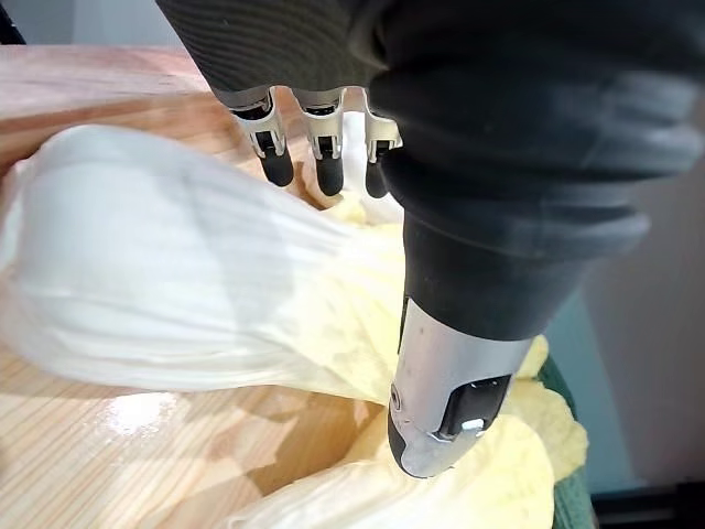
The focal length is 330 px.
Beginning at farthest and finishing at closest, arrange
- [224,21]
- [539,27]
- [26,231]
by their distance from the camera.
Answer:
[26,231]
[224,21]
[539,27]

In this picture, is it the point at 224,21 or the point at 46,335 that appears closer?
the point at 224,21

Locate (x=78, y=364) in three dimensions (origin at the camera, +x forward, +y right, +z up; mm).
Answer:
(112, -95, -30)

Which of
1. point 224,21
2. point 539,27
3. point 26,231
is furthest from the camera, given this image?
point 26,231

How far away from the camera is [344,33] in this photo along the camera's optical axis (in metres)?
0.062

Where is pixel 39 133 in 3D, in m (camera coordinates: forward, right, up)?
(0.113, -0.110, 0.048)

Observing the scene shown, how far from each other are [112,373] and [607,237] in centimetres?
15.2

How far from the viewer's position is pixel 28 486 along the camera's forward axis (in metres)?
0.103

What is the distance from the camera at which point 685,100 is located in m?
0.045

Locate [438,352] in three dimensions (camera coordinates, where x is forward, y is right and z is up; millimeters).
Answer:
(86, 20, -20)

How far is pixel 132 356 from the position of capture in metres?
0.120

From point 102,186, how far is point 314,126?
0.094m

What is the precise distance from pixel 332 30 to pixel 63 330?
0.118 m

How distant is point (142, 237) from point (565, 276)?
13.1 centimetres

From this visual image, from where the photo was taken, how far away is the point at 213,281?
0.452 feet

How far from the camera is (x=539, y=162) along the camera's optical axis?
0.049 m

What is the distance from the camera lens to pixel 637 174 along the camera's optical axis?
0.050 m

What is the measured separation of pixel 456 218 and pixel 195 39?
0.254 ft

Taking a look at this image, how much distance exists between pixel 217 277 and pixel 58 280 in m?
0.050

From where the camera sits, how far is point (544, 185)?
52mm

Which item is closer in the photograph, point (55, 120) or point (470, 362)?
point (470, 362)

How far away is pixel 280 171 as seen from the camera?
0.175 metres
